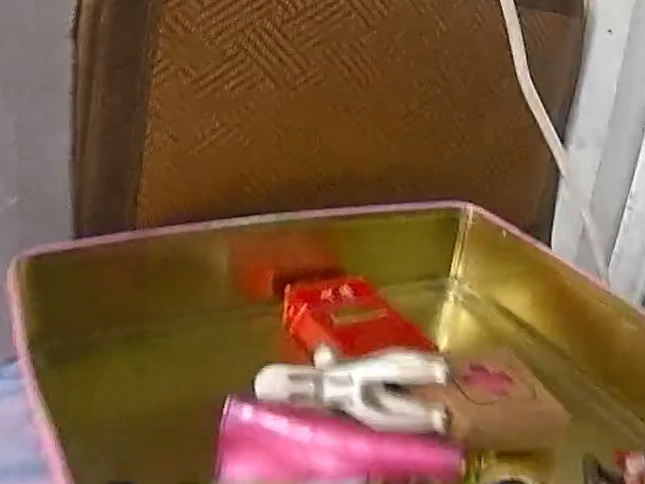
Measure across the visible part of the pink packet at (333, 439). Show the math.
True size ≈ 9.1 cm
Edge pixels: (217, 439), (446, 439)
Apparent size = 446 − 217 = 229 px
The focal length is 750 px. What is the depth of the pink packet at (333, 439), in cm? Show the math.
Depth = focal length × true size ÷ apparent size = 750 × 9.1 ÷ 229 = 29.8 cm
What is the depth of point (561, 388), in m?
0.43
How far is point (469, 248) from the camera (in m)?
0.49
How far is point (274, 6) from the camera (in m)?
0.37
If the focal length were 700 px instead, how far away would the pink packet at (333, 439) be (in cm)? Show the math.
Depth = focal length × true size ÷ apparent size = 700 × 9.1 ÷ 229 = 27.8 cm
